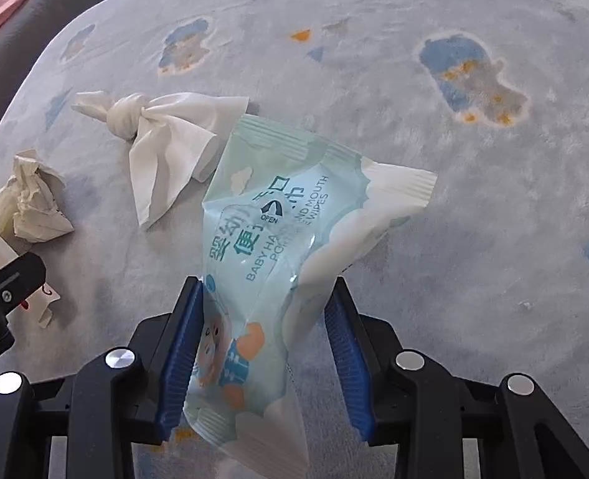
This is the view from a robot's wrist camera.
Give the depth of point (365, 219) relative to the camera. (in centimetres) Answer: 10.5 centimetres
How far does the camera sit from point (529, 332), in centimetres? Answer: 12.6 centimetres
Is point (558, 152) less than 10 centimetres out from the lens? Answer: No
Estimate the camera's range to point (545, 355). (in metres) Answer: 0.120 metres
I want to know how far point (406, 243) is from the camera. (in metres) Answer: 0.158 metres
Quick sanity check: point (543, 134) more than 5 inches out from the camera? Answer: Yes
